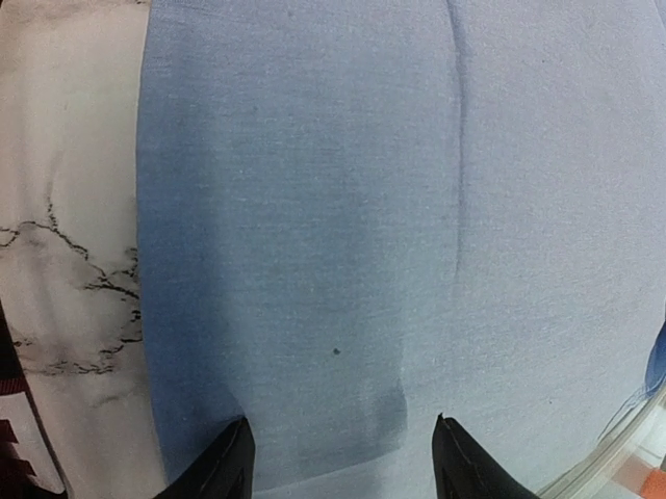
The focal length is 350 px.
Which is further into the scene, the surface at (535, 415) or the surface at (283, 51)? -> surface at (535, 415)
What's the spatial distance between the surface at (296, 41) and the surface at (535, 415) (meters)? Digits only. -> 0.192
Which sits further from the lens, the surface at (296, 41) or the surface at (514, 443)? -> surface at (514, 443)
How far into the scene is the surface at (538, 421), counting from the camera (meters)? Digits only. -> 0.152
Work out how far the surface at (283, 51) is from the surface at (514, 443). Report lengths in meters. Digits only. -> 0.194
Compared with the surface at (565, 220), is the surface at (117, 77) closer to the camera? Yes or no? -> yes
